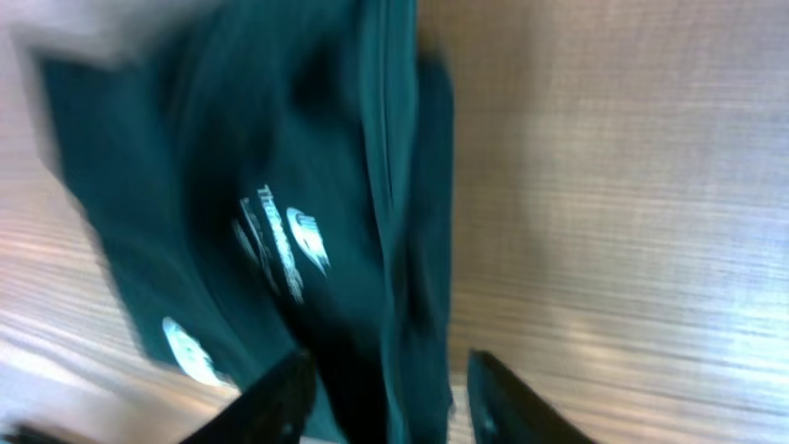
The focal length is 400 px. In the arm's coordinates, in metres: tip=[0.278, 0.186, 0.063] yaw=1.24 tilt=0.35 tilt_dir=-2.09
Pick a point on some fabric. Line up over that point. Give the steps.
Fabric: pixel (255, 146)
Going straight down, the gripper lands at: (442, 268)
Offset right in the picture ≈ -0.073 m
Offset up in the picture ≈ 0.040 m
Picture right, in the arm's axes = (cos(yaw), sin(yaw)) = (cos(1.24), sin(1.24)) = (0.325, 0.946)
Picture up, in the arm's axes = (-sin(yaw), cos(yaw)) = (-0.946, 0.325)
Move = offset right × picture right + offset up × picture up = -0.073 × (0.325, 0.946) + 0.040 × (-0.946, 0.325) = (-0.062, -0.056) m
Goal = tip + move = (0.278, 0.186) + (-0.062, -0.056) = (0.216, 0.130) m
Distance to move = √((-0.062)² + (-0.056)²) = 0.084 m
Lined up to begin with (within 0.02 m)? 0.084 ≥ 0.02, so no
